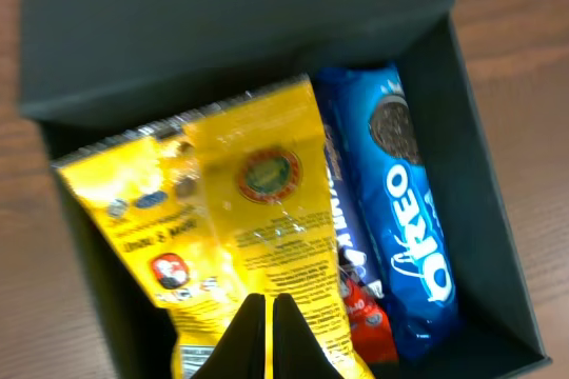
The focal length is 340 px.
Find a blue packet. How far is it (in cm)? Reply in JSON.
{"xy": [359, 95], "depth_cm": 19.4}
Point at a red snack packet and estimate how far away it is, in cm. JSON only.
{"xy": [368, 320], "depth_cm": 20.4}
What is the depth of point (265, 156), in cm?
14.7
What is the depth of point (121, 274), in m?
0.176
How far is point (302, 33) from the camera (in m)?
0.157
